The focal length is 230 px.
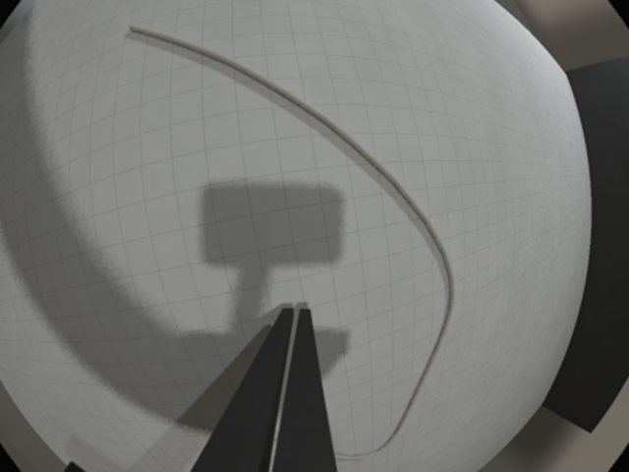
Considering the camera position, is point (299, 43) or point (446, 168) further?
point (446, 168)

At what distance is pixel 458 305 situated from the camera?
0.482 ft

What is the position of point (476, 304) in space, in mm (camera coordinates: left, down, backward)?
(-132, 56, -154)

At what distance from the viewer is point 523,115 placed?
0.16 meters

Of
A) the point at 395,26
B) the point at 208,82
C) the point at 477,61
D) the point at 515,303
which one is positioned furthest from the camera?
the point at 515,303

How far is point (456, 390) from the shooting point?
0.17 meters

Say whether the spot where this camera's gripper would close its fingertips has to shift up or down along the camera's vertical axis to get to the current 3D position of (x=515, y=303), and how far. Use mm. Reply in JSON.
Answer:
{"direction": "down", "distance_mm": 37}

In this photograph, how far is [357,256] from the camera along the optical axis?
0.391ft

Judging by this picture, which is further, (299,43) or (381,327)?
(381,327)

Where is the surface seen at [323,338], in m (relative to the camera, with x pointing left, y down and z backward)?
(-0.005, 0.056, -0.119)

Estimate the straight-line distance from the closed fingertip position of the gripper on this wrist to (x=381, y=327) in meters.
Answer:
0.06

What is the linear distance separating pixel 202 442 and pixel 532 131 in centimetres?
43.4

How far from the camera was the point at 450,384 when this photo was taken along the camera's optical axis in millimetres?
161

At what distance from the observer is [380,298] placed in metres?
0.13

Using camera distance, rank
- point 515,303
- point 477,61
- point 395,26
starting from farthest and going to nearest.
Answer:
point 515,303, point 477,61, point 395,26

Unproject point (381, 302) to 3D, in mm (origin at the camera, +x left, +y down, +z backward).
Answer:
(-38, 38, -126)

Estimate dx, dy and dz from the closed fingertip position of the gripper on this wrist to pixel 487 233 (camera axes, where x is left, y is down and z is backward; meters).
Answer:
(-0.145, -0.037, -0.044)

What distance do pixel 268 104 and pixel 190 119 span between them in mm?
39

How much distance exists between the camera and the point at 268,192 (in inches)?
4.10

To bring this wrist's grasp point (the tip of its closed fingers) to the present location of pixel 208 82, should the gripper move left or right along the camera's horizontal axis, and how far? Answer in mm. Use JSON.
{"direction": "left", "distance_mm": 44}

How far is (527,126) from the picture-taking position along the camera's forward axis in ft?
0.54

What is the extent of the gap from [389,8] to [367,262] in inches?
7.39

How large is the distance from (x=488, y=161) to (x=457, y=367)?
0.18 m

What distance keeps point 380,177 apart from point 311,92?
58 millimetres

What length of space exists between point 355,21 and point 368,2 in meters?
0.03

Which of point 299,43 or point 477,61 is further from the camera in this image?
point 477,61

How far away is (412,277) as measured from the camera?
0.429 ft
